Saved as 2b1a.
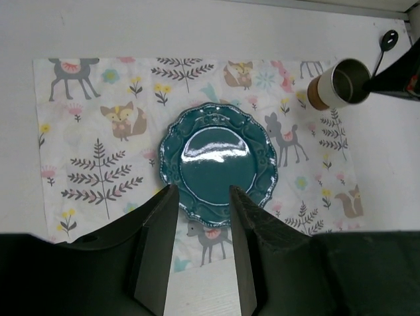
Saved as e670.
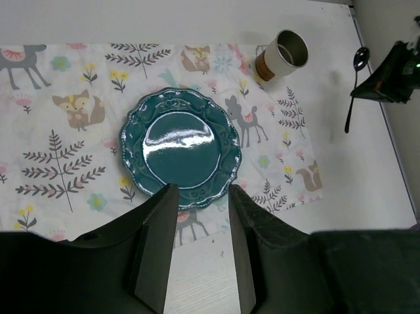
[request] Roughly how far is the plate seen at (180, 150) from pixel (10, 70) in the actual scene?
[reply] 265 mm
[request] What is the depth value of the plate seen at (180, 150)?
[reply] 429 mm
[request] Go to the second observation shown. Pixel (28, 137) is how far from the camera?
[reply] 349 mm
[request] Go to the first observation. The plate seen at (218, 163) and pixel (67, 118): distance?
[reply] 241 mm
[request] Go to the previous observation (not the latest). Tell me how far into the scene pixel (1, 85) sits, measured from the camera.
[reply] 367 mm
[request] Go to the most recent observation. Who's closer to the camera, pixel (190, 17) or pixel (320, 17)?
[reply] Pixel (190, 17)
